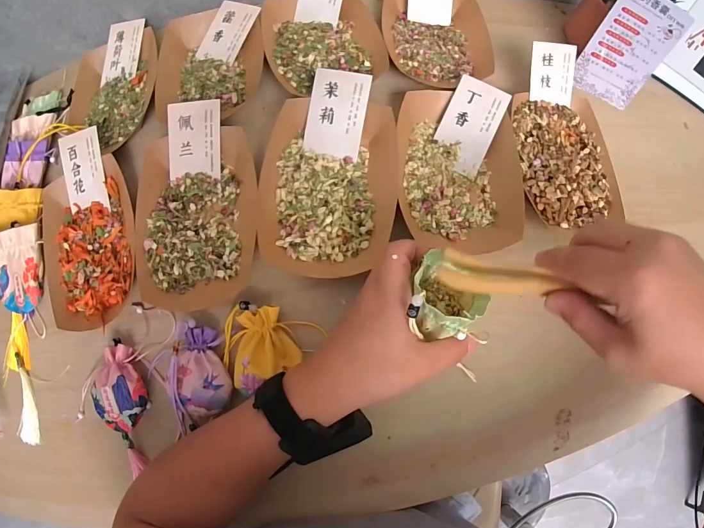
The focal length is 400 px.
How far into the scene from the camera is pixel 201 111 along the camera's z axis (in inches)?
13.50

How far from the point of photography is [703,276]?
14.2 cm

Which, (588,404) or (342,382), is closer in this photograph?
(342,382)

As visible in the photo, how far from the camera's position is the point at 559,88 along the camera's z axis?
0.36 m

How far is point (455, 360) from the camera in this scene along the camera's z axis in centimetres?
27.8

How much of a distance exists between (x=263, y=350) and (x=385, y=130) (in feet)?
0.75

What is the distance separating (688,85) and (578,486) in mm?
1263

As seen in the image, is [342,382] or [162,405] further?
[162,405]

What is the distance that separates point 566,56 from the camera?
0.34 meters

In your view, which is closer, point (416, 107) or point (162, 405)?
point (162, 405)

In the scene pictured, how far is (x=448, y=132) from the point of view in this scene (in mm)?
375

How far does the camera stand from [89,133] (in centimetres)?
33.0

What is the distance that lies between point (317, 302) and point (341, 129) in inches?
6.53

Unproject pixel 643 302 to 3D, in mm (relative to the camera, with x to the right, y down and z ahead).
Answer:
(137, 18, 149)

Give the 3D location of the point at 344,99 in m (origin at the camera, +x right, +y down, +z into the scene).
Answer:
(-0.011, -0.158, 0.356)

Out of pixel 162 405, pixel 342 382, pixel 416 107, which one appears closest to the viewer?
pixel 342 382

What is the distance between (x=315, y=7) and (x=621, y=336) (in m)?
0.45

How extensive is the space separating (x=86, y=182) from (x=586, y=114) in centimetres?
56.0

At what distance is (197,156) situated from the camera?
357 millimetres

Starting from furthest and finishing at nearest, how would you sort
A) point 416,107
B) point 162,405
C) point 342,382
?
point 416,107 → point 162,405 → point 342,382

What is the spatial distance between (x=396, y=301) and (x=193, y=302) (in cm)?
19.3

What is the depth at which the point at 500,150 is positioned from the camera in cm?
36.4

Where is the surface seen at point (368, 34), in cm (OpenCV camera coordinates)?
(1.1, -26.0, 39.1)
